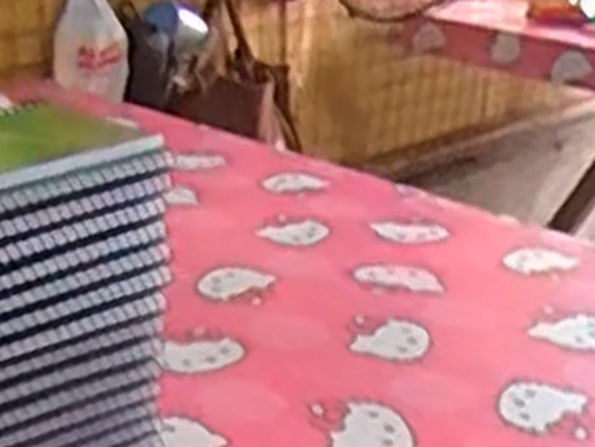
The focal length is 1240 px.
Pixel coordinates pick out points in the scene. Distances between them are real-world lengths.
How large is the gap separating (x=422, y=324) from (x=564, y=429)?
20.2 centimetres

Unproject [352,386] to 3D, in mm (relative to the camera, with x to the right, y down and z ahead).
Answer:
(43, 128, 978)

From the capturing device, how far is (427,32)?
2.425 m

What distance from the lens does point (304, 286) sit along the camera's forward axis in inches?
45.56

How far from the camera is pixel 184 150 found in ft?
4.840

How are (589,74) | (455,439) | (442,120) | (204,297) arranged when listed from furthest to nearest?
(442,120), (589,74), (204,297), (455,439)

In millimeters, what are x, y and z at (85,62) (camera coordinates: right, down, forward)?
(-319, -243, 1853)

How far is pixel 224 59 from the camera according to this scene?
2.079 m

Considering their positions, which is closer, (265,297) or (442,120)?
(265,297)

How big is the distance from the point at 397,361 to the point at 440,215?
0.339m

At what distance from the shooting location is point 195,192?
141.1 cm

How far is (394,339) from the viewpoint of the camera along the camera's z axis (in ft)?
3.441

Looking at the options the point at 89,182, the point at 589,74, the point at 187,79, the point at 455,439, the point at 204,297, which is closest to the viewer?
the point at 89,182

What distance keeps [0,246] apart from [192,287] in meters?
0.625

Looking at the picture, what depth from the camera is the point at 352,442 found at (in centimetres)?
88.9

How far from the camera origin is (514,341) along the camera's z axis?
107.6 centimetres

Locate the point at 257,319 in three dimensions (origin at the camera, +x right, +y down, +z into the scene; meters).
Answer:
(-0.035, 0.084, 1.082)

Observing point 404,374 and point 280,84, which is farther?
point 280,84

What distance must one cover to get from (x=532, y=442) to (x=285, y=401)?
0.183 m

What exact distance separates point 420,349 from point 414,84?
1628mm

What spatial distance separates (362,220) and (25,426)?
79.5 cm

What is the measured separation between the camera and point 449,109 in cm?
276.6

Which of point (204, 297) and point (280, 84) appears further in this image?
point (280, 84)
